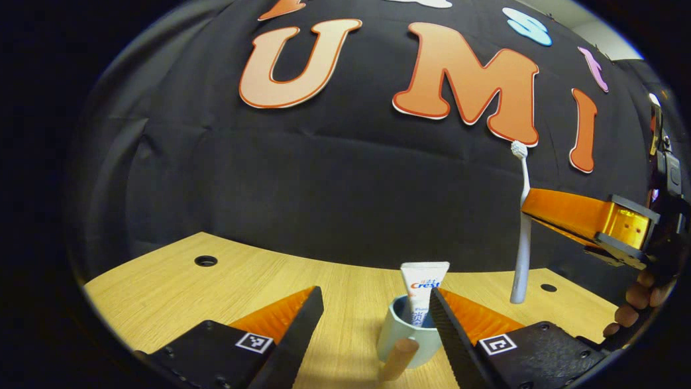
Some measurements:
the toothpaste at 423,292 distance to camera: 0.17 m.
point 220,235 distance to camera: 0.58 m.
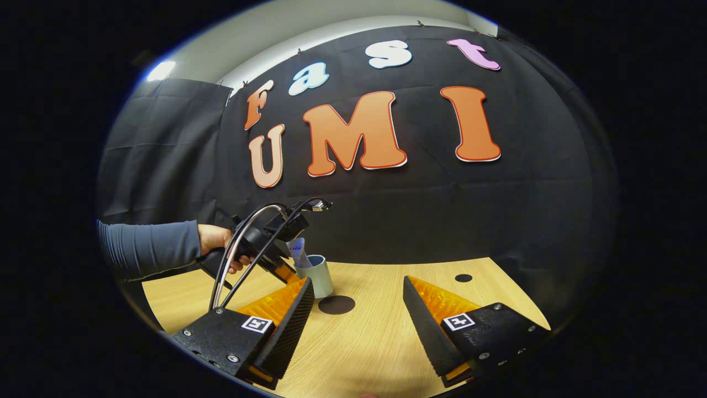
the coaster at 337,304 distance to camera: 0.37 m.
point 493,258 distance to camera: 0.44 m.
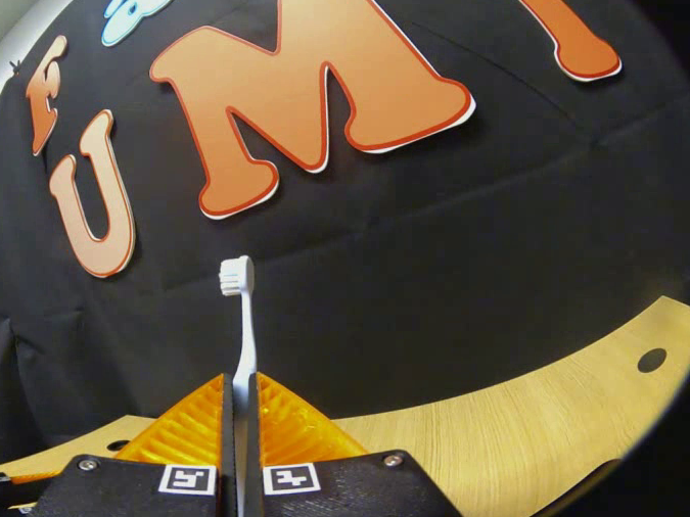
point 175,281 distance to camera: 0.43 m.
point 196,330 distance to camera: 0.44 m.
